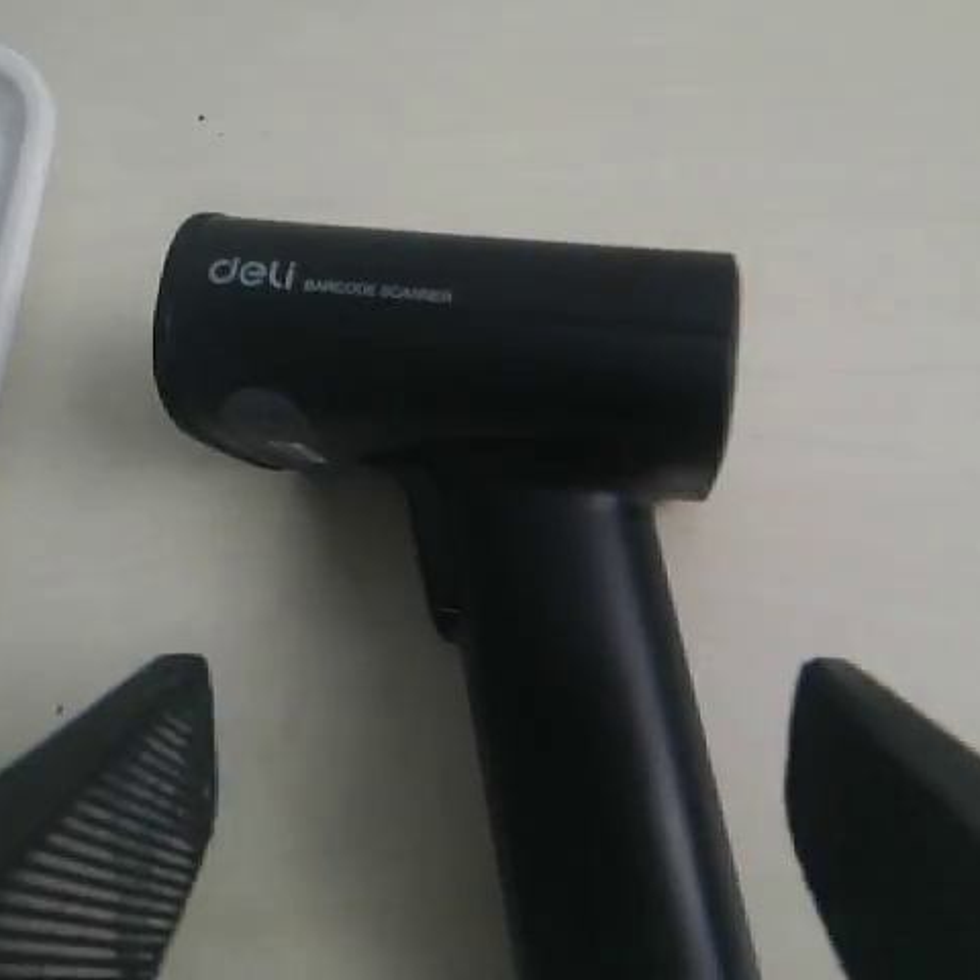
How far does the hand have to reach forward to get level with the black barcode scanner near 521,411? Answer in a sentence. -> Ignoring sideways offset, the black barcode scanner near 521,411 is ahead of the fingertips along the approach axis by 5.7 cm.
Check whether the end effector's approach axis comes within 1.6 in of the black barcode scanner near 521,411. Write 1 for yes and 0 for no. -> 1
